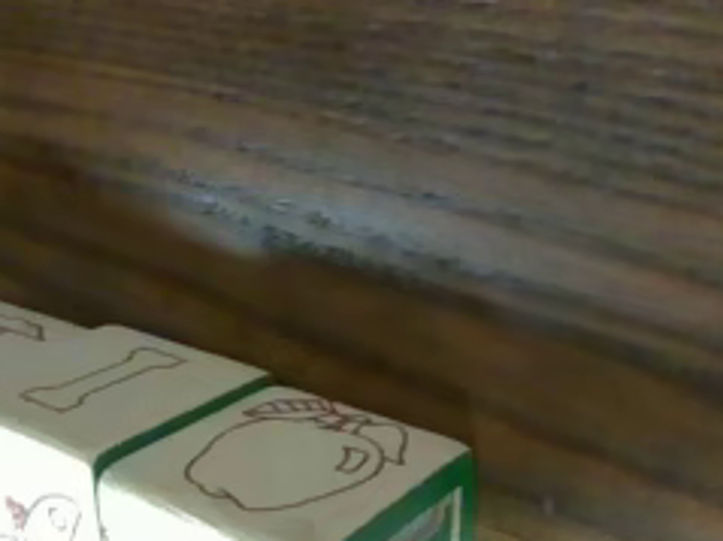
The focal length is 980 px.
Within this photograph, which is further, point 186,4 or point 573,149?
point 186,4

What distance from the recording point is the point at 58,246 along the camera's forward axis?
0.151 meters

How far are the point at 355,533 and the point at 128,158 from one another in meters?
0.066

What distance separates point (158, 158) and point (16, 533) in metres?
0.050

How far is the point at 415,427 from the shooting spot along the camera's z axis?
0.117 metres

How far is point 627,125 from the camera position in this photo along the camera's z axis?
9.2 centimetres

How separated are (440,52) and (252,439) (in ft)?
0.155

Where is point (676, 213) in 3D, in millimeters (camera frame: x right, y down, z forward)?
(30, -5, 91)

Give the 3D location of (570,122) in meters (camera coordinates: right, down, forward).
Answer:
(0.021, -0.014, 0.096)

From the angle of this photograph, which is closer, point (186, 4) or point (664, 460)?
point (664, 460)

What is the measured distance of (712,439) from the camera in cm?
9.4

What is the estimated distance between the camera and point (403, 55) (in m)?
0.106

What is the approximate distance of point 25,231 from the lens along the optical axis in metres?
0.155

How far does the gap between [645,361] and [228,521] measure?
45mm

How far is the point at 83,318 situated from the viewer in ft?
0.498

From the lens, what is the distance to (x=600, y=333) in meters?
0.099

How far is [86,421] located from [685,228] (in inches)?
2.73

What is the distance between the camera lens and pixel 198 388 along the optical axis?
0.122m

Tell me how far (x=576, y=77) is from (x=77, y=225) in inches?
3.22

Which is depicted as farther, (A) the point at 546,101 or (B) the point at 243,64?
(B) the point at 243,64

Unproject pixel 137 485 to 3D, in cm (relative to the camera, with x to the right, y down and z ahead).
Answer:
(-2.3, 2.3, 10.3)
